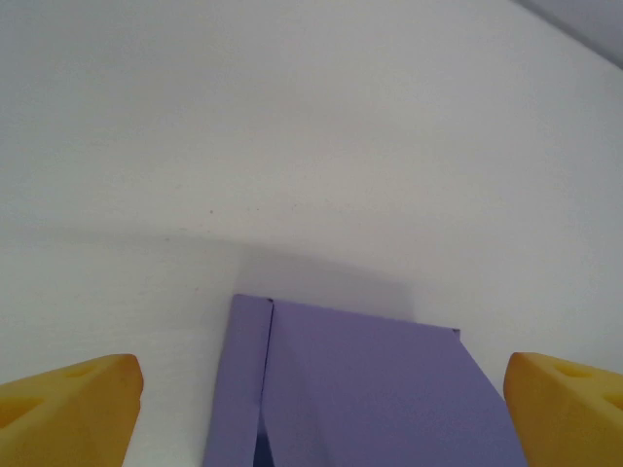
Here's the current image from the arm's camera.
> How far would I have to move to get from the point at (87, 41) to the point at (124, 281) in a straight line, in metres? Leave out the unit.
0.126
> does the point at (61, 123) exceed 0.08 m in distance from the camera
Yes.
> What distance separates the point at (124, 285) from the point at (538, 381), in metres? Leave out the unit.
0.183
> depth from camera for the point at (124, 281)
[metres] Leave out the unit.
0.194
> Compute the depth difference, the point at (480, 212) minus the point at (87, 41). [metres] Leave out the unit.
0.156
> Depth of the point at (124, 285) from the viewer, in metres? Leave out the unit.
0.194
